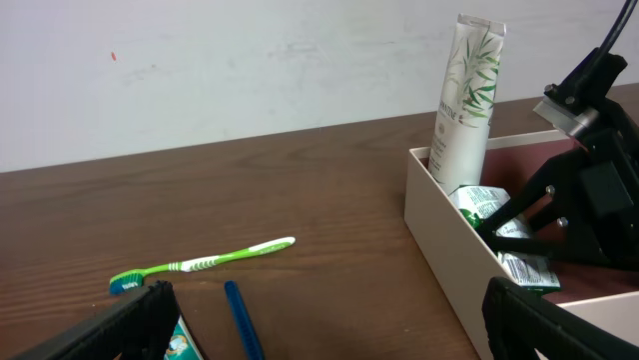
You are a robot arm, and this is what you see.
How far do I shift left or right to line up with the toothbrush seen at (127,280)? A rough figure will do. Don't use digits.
left nineteen centimetres
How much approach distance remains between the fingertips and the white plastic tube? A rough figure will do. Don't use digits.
eighteen centimetres
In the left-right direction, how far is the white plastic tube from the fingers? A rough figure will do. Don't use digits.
right eleven centimetres
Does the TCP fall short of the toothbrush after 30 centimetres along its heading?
no
